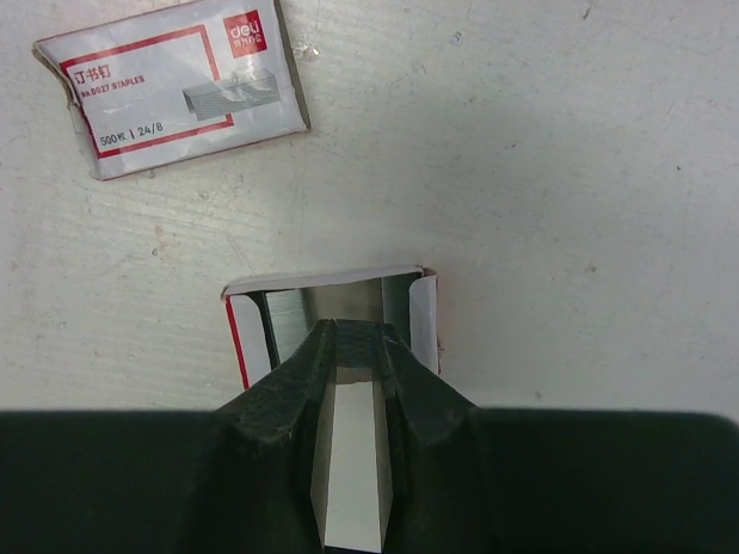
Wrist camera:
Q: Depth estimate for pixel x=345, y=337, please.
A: Roughly 153 mm.
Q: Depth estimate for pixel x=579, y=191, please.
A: Roughly 153 mm.
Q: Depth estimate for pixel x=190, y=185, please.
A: Roughly 149 mm.
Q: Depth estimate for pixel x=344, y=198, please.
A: Roughly 152 mm.
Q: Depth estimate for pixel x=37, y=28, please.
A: Roughly 132 mm.
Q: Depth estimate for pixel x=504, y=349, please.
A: Roughly 173 mm.
